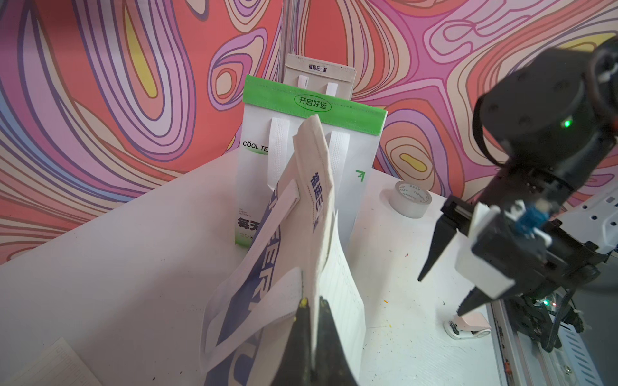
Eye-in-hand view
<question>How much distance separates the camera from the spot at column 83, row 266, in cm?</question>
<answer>33.6 cm</answer>
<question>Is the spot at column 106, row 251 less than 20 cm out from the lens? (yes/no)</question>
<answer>No</answer>
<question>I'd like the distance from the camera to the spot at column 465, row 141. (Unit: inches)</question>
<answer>24.9 in</answer>
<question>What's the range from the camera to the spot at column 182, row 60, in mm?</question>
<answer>473 mm</answer>
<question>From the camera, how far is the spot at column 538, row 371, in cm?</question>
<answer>32.9 cm</answer>
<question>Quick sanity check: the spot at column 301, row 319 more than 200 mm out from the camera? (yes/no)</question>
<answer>No</answer>
